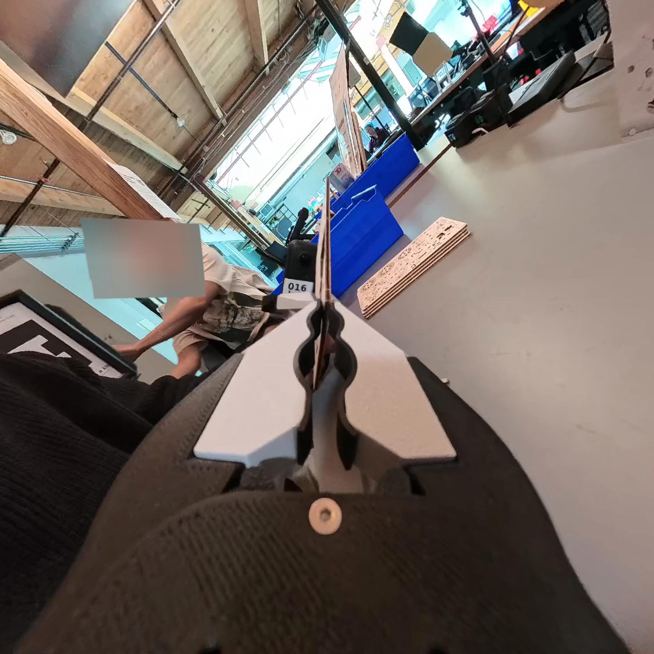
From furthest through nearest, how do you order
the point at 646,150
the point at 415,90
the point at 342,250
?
the point at 415,90 > the point at 342,250 > the point at 646,150

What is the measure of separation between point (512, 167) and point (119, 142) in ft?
16.657

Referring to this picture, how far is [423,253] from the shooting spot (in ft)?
1.208

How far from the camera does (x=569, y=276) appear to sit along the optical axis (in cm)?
19.0

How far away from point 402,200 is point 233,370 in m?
0.778

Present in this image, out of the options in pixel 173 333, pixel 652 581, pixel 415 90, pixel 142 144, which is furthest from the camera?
pixel 415 90

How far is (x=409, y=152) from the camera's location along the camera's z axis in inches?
34.87

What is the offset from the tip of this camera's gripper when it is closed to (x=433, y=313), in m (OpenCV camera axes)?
(0.108, 0.001, 0.125)

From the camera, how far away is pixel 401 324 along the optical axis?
31.0 centimetres

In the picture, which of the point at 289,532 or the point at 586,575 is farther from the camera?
the point at 586,575

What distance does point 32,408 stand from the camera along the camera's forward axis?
27.0 cm

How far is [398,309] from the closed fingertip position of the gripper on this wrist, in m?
0.203

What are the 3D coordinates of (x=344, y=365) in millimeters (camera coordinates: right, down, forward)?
(7, 15, 103)

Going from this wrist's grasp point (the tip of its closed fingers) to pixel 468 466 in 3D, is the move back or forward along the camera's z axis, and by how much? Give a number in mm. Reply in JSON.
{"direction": "back", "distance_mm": 91}

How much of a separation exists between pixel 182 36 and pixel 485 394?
514.1cm

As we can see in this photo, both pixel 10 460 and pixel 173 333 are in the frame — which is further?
pixel 173 333

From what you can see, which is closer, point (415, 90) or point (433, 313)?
point (433, 313)

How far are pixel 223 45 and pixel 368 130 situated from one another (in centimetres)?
239.8

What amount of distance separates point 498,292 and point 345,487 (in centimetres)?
19.9

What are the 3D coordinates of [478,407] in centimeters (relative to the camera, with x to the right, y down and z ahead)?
(9.5, 5.1, 17.3)

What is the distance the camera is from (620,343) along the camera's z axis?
0.140 m

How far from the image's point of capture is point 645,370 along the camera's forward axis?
125mm

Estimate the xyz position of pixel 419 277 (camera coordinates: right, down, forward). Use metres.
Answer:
(0.119, -0.064, 0.354)

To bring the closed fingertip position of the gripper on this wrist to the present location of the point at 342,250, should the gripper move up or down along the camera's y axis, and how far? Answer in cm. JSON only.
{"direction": "up", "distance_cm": 12.9}

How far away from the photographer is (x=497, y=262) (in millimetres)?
259

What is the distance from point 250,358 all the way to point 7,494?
25.6cm

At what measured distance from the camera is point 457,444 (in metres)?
0.067
